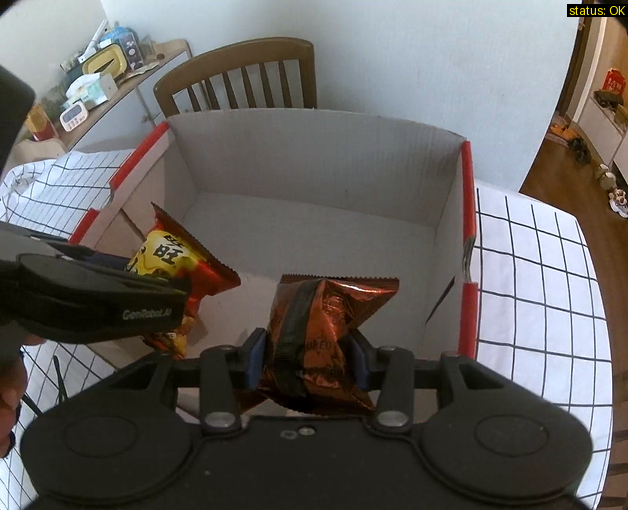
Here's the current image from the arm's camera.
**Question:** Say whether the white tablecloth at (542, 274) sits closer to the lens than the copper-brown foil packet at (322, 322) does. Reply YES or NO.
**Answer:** NO

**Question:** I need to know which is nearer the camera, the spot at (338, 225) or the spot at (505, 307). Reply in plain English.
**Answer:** The spot at (505, 307), it seems.

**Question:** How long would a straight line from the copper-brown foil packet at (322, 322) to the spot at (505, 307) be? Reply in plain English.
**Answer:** approx 19.5cm

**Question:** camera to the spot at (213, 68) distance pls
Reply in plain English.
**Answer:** Approximately 63.2cm.

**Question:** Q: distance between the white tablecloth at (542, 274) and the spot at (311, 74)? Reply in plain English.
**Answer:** roughly 74.8cm

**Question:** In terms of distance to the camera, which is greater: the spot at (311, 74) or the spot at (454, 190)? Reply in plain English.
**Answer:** The spot at (311, 74), it's more distant.

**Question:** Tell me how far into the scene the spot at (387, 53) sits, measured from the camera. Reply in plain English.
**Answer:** 68.4cm, roughly.

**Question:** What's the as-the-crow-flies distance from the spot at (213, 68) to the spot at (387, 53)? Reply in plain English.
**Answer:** About 51.1cm apart.

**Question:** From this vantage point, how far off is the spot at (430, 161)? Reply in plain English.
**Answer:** About 20.4cm from the camera.

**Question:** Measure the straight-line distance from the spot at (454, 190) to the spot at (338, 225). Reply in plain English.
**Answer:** The distance is about 11.8cm.

